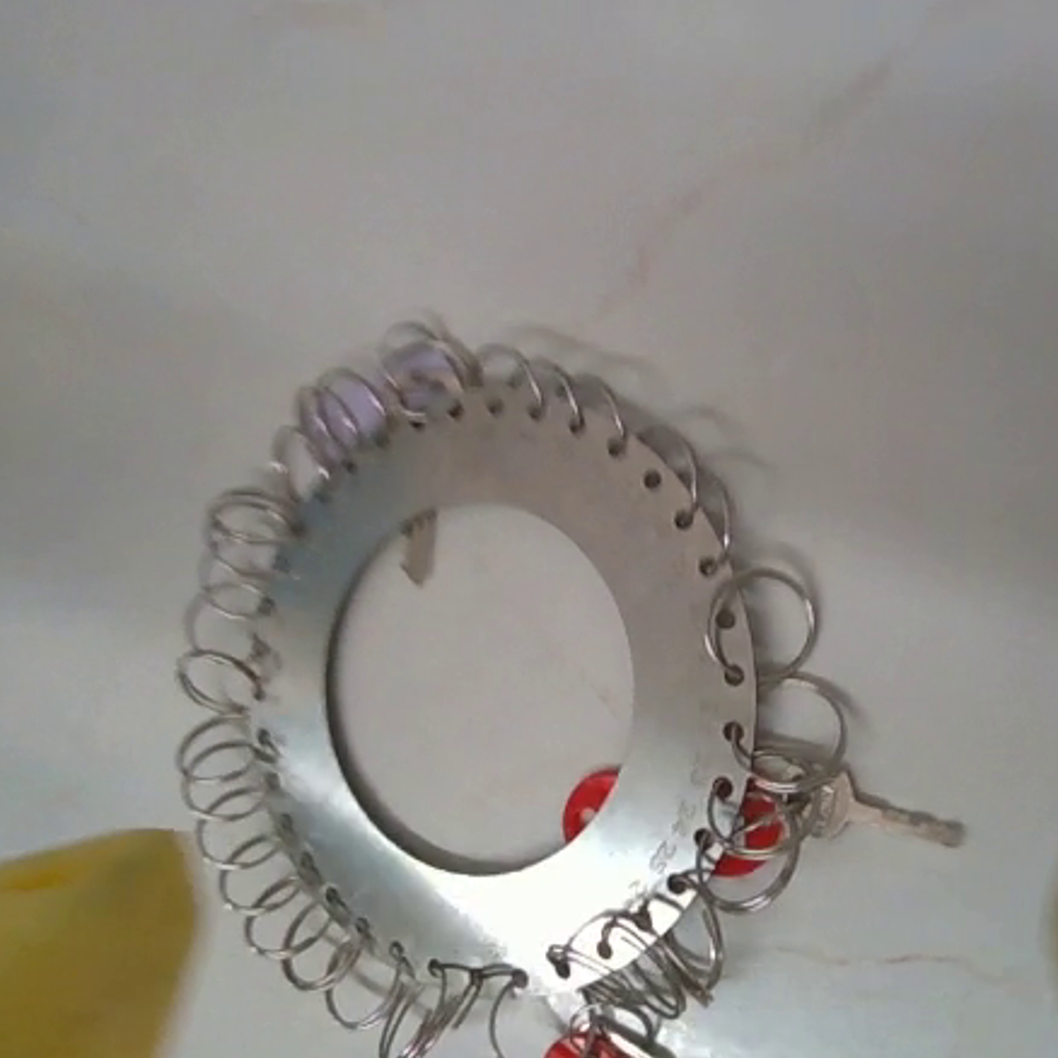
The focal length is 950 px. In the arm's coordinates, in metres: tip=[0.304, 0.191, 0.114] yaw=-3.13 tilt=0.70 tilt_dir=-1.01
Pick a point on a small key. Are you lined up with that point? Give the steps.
Small key: pixel (841, 805)
Going straight down, the gripper lands at: (839, 767)
Offset right in the image ≈ 0.001 m
Offset up in the image ≈ -0.008 m
Image right, in the arm's axes = (cos(yaw), sin(yaw)) = (cos(-3.13), sin(-3.13)) = (-1.000, -0.012)
Image up, in the arm's axes = (-sin(yaw), cos(yaw)) = (0.012, -1.000)
Move = offset right * image right + offset up * image up = 0.001 * (-1.000, -0.012) + (-0.008) * (0.012, -1.000) = (-0.001, 0.008) m
Target = tip + move = (0.304, 0.191) + (-0.001, 0.008) = (0.303, 0.199) m
Length of the move = sqrt((-0.001)^2 + 0.008^2) = 0.008 m
Lined up (within 0.02 m)? 0.008 < 0.02, so yes
